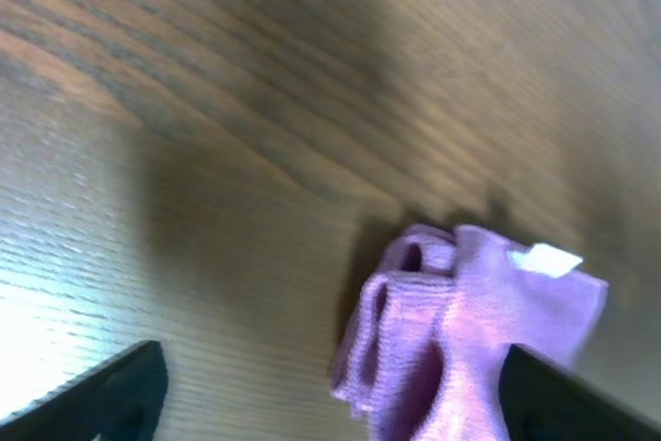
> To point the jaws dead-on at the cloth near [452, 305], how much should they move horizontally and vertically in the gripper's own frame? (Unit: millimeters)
right by 57, down by 42
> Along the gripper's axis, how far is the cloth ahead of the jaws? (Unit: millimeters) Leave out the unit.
76
